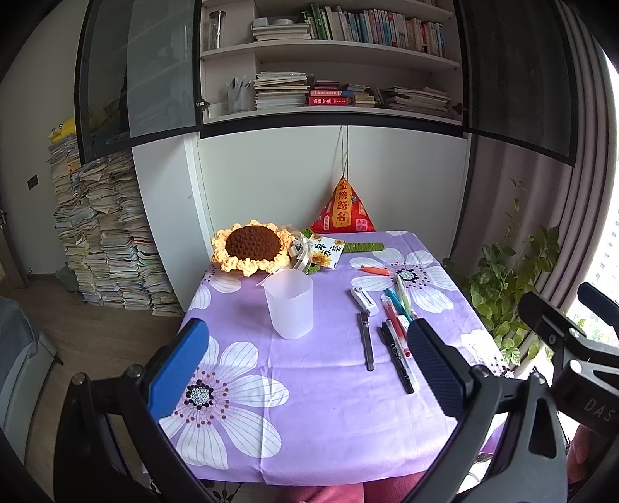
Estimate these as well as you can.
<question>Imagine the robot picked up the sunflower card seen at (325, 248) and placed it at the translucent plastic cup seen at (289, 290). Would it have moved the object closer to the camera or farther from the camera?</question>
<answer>closer</answer>
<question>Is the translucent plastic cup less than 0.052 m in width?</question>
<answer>no</answer>
